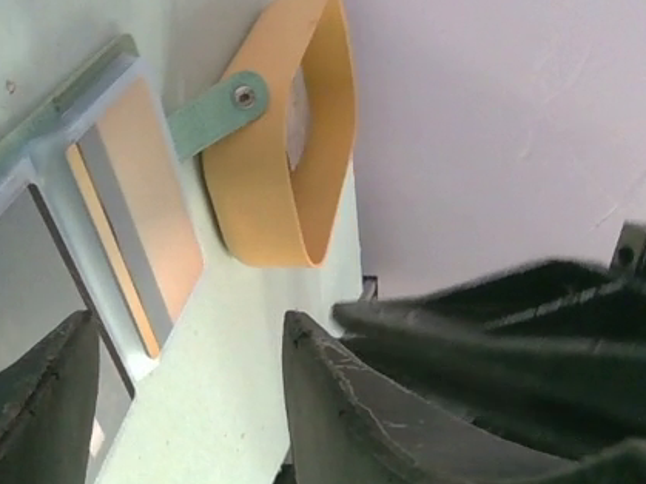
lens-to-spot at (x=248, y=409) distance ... 36.5cm
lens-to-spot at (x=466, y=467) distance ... 6.7cm
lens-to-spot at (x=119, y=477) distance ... 22.8cm
